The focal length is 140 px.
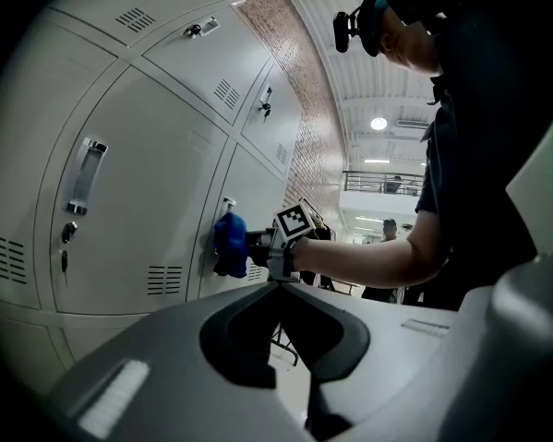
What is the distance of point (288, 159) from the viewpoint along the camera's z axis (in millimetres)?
605

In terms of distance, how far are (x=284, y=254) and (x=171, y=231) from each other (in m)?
0.224

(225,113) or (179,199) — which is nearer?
(179,199)

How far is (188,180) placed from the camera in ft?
0.800

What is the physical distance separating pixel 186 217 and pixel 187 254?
7.7 centimetres

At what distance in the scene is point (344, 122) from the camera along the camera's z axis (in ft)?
11.755

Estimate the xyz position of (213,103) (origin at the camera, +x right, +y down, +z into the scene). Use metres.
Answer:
(-0.146, -0.268, 0.245)

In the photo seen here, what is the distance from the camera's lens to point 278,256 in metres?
0.280

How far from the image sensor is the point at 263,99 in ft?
1.232

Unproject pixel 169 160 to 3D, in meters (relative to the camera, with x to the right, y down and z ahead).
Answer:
(-0.195, -0.109, 0.204)

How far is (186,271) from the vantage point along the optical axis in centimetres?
26.0

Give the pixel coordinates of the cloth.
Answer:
(230, 244)

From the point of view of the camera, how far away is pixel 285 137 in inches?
21.02

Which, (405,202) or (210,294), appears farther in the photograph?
(405,202)

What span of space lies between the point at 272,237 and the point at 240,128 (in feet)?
0.980

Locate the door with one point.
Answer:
(150, 213)

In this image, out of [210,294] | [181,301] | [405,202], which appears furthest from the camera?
[405,202]

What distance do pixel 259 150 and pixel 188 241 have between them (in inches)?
12.78

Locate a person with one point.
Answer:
[389, 230]

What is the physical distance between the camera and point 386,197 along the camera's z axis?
365.1 cm
